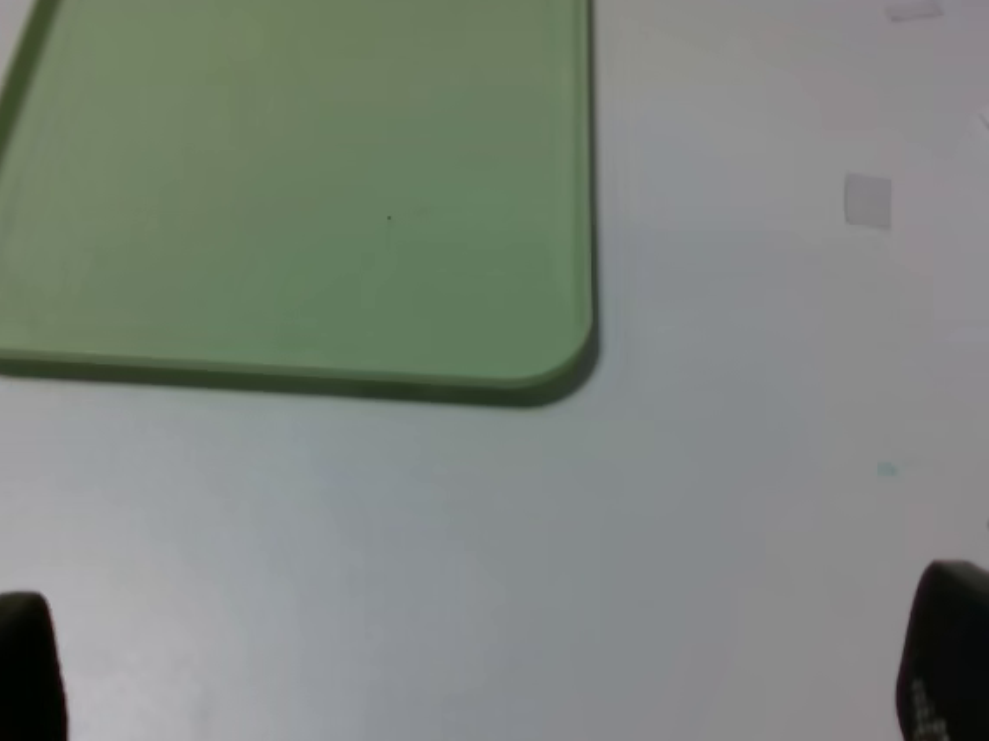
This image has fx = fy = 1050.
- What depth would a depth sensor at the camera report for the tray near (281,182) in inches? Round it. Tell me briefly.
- Approximately 17 inches.
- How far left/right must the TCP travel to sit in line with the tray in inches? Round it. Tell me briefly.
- Best guess: 3 inches to the left.
